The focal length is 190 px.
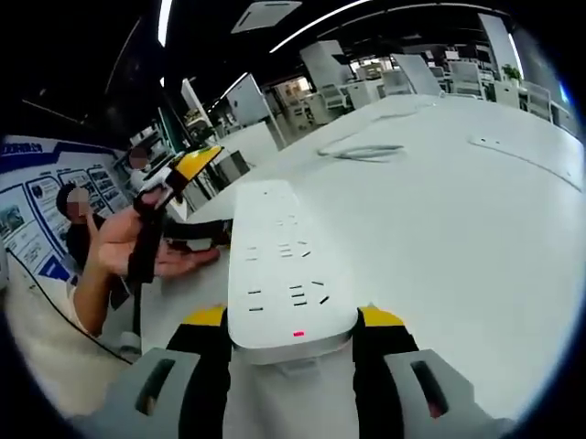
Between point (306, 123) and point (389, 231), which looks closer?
point (389, 231)

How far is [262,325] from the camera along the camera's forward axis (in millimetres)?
88

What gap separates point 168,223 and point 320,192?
211 mm

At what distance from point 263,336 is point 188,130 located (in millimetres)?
1017

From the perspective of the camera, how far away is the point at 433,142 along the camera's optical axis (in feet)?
0.83

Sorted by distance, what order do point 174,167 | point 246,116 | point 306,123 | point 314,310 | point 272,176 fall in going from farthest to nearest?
point 306,123 > point 246,116 > point 272,176 > point 174,167 > point 314,310

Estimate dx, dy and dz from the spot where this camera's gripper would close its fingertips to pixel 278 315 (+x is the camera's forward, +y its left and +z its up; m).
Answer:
(-0.035, 0.018, 0.006)

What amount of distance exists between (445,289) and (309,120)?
16.124ft

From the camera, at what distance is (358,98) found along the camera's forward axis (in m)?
2.70

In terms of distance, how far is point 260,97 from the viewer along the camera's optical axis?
186.4 centimetres

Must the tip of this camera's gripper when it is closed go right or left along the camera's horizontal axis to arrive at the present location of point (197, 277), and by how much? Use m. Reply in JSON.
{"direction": "left", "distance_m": 0.137}

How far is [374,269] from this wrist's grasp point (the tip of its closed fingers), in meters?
0.06

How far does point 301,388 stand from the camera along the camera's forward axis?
3.58 inches

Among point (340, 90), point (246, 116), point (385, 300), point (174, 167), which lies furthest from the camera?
point (340, 90)

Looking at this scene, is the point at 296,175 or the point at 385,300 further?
the point at 296,175

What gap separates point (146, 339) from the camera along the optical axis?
6.42 inches

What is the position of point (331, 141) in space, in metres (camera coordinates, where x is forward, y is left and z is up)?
(0.425, -0.094, 0.193)

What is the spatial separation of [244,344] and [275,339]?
16mm

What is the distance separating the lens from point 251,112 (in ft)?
7.27

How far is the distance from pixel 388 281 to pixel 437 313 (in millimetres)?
47

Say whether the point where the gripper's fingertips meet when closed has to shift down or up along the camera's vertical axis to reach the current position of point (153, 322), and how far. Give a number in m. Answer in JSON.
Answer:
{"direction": "down", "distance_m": 0.082}

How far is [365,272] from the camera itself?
0.473 ft

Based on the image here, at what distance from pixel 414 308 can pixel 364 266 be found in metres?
0.06

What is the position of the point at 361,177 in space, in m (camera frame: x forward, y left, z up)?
(0.253, -0.096, 0.062)

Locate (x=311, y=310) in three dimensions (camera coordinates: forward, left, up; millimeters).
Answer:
(94, -10, -46)

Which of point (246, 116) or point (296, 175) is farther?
point (246, 116)

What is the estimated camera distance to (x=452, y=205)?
0.485ft
